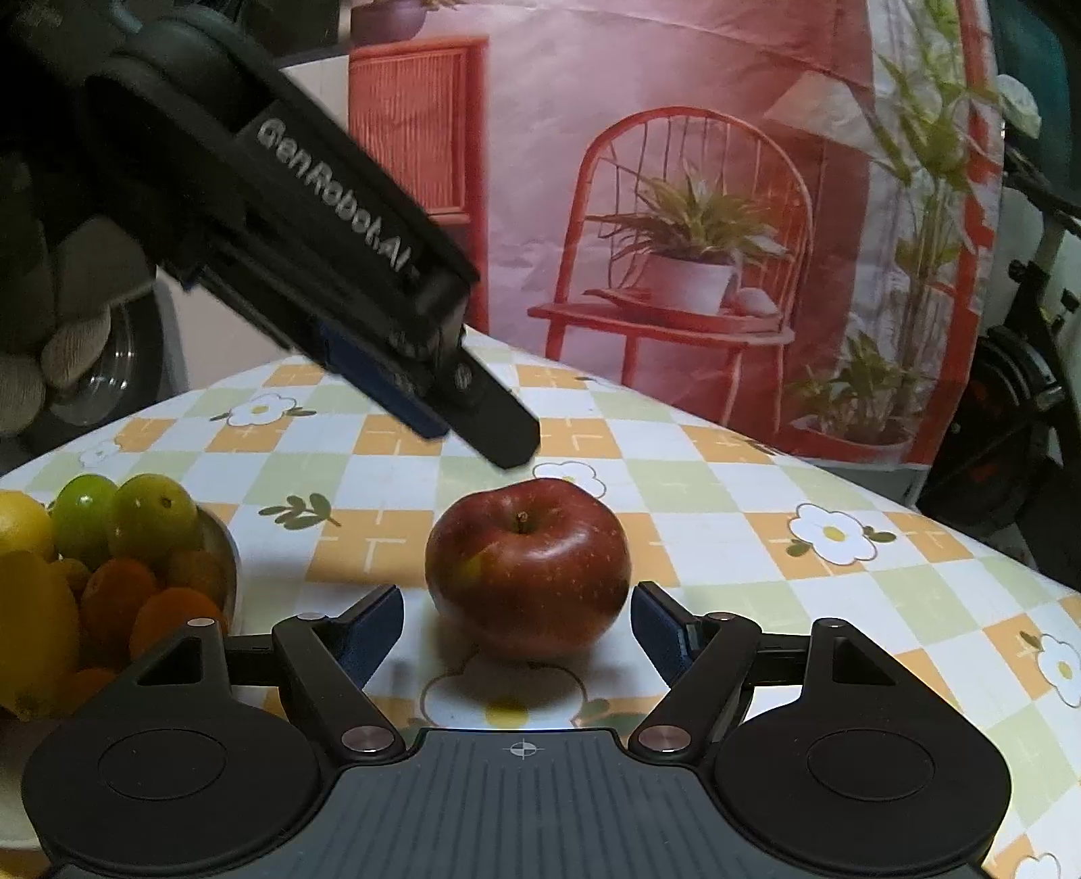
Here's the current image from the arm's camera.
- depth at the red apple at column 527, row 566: 14cm.
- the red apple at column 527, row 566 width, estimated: 6cm.
